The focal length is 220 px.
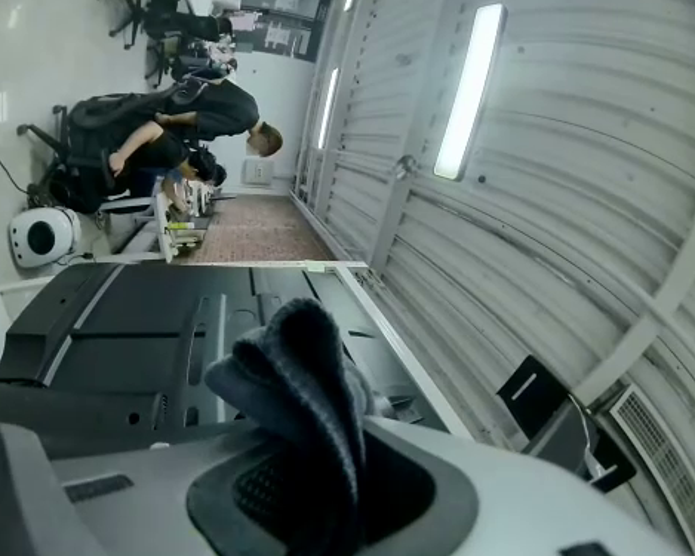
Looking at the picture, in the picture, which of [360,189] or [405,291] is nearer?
[405,291]

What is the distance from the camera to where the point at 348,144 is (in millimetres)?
3323

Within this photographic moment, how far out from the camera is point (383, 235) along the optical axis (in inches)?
93.05

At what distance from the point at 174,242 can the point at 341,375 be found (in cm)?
244.5

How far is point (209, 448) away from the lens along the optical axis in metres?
0.052

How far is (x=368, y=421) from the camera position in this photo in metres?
0.080

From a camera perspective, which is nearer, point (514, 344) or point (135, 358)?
point (135, 358)

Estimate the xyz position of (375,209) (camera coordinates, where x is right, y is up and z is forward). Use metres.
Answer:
(0.347, 0.841, 2.733)

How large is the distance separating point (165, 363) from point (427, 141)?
2.378 meters

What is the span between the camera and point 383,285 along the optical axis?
90.50 inches

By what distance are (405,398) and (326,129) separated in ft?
13.158

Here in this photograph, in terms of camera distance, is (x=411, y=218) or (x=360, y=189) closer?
(x=411, y=218)

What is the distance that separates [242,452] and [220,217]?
3977 millimetres

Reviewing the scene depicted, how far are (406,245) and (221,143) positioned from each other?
4.535 m

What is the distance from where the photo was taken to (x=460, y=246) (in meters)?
1.646

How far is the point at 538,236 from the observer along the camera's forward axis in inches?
43.69

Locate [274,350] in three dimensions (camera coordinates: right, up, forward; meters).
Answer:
(-0.023, -0.023, 0.067)

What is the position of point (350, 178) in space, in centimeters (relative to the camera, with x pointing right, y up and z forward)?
(5.3, 151.7, 332.8)

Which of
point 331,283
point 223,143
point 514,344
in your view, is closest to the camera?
point 331,283

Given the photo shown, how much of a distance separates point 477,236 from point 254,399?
1.765 m

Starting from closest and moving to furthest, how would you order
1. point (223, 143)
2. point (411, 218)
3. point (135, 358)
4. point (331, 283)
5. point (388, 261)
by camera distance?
1. point (135, 358)
2. point (331, 283)
3. point (411, 218)
4. point (388, 261)
5. point (223, 143)

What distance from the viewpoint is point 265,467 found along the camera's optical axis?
0.055 metres

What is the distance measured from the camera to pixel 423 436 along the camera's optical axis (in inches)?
2.69
